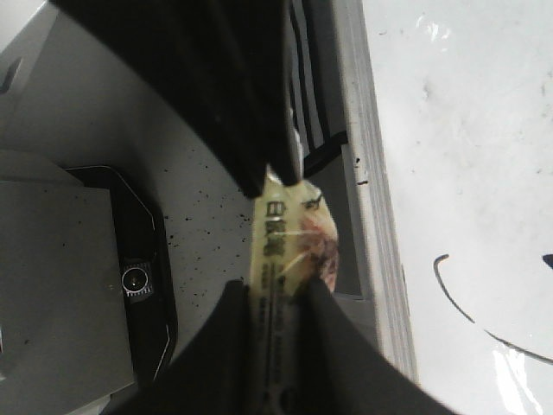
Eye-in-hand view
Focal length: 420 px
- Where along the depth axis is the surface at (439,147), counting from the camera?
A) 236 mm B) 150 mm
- A
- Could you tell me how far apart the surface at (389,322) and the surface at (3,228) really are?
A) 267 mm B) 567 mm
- B
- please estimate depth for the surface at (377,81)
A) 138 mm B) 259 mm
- B
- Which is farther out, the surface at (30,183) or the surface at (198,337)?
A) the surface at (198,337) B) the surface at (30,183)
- B
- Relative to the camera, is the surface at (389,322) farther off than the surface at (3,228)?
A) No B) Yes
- A
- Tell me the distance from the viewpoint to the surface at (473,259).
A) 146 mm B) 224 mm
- B
